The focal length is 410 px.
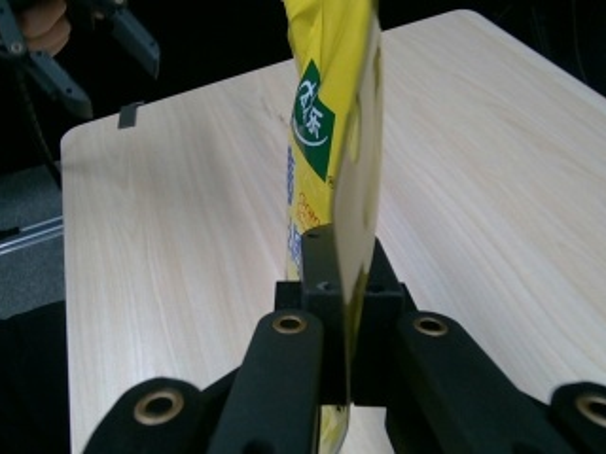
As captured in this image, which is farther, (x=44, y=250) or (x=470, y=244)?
(x=44, y=250)

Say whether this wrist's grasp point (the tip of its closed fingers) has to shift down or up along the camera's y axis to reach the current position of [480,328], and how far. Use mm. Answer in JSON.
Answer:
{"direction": "down", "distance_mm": 72}

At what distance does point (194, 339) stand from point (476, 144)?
1.121 feet

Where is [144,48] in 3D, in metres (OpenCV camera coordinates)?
(-0.102, -0.116, 0.263)

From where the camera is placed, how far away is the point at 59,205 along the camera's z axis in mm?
1301

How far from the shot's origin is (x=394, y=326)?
0.074 meters

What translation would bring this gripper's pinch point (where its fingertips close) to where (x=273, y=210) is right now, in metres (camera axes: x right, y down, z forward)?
(-0.036, -0.022, 0.296)

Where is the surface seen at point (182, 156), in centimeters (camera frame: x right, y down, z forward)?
(-13.8, -8.2, 47.0)

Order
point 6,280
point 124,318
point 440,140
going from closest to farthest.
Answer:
point 124,318, point 440,140, point 6,280

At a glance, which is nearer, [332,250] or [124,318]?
[332,250]

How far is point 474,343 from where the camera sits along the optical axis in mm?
66

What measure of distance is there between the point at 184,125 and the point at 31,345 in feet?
0.978

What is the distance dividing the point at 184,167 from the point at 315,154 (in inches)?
15.27

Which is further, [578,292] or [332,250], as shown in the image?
[578,292]

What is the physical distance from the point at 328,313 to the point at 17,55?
10.25 inches

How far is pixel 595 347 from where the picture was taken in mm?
303

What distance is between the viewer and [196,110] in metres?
0.518

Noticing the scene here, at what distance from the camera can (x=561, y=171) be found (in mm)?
406

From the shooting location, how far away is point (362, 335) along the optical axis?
8.0 centimetres

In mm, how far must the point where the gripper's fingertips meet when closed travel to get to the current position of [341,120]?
39

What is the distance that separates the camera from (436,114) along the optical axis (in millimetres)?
472

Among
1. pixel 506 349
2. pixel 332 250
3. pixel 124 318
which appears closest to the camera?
pixel 332 250

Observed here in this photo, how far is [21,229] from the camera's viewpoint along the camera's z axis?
1251 millimetres

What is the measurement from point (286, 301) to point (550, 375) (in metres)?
0.287

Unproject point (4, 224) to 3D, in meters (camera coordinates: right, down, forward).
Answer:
(-0.944, -0.009, 1.274)

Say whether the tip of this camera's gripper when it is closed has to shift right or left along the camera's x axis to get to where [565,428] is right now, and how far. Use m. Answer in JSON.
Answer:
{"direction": "right", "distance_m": 0.027}

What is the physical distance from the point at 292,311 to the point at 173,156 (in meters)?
0.435
